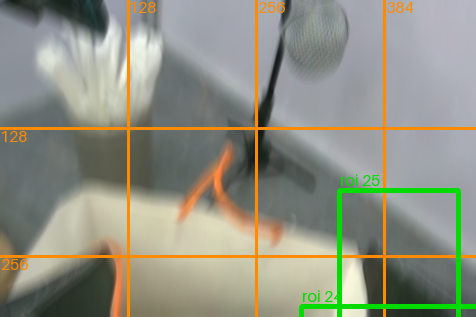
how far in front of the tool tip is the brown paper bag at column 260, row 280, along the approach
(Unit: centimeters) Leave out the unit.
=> 11.3
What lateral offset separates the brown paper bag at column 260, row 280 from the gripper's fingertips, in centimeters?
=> 1.7 to the right
